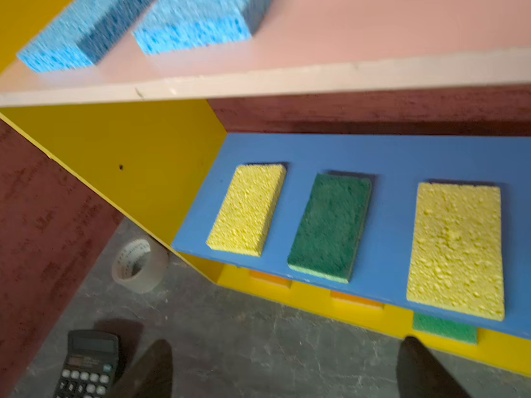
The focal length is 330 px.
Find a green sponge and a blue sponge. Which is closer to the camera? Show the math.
Green sponge: at (322, 256), depth ≈ 34.8 cm
Blue sponge: at (74, 42), depth ≈ 20.4 cm
Compare the depths: 20.4 < 34.8
Closer: blue sponge
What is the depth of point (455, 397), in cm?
7.0
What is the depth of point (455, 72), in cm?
10.8
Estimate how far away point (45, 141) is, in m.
0.31
